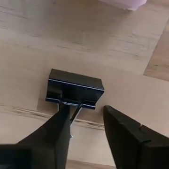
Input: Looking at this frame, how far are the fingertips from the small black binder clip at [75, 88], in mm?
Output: My estimate: 25 mm.
